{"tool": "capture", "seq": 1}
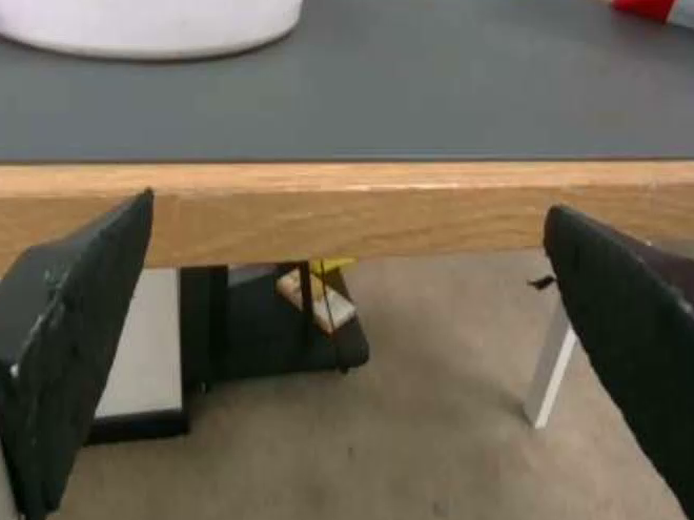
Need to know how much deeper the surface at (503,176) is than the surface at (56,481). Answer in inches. 5.5
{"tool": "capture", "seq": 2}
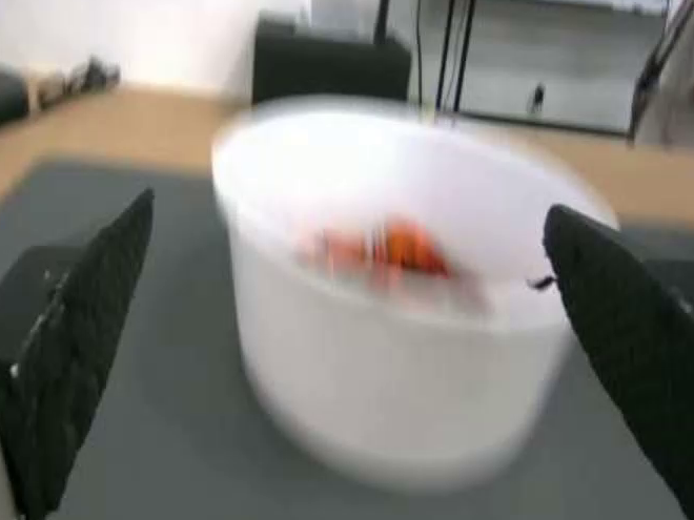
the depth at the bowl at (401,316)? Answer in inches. 9.5
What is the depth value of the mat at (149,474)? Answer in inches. 10.0
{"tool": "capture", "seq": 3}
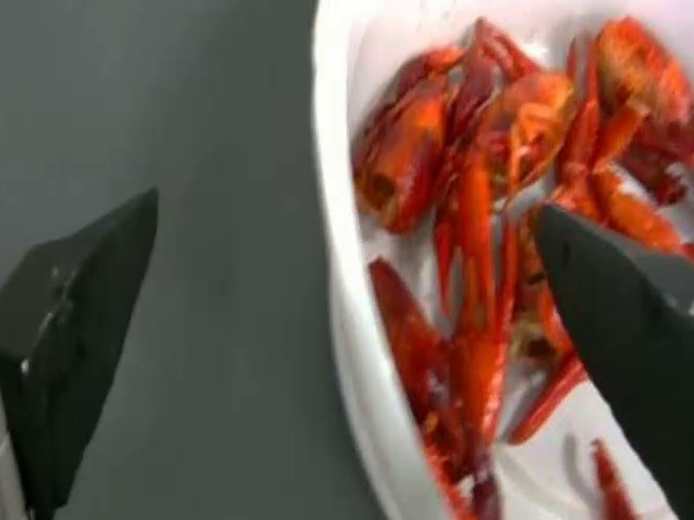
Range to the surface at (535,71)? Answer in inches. 8.1
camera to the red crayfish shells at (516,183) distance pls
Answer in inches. 7.3
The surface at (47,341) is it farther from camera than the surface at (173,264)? No.
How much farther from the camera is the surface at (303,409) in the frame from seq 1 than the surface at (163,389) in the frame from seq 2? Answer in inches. 35.1
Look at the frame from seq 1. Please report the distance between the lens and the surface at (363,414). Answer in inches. 47.5
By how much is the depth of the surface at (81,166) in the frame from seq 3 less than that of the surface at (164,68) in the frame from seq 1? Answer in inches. 2.6
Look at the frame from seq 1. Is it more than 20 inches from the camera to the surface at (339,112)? No.
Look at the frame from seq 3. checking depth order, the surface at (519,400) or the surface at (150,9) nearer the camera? surface at (519,400)
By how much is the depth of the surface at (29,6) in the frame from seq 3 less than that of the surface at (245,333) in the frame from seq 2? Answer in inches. 3.6
